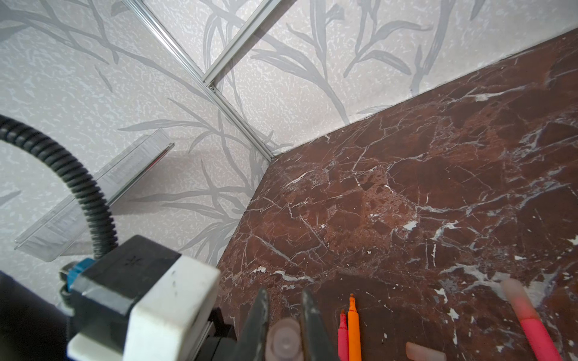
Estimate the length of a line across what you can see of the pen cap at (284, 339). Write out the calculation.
Real size: about 1.1 cm
Edge pixels: (266, 339), (300, 339)
Apparent size = 300 - 266 = 34 px
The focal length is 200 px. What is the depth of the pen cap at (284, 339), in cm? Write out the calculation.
Depth = focal length * real size / apparent size = 200 * 1.1 / 34 = 6.5 cm
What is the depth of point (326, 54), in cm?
58.1
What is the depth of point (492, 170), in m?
0.30
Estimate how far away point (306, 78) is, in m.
0.65
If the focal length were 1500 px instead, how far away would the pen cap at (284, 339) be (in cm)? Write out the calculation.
Depth = focal length * real size / apparent size = 1500 * 1.1 / 34 = 48.5 cm
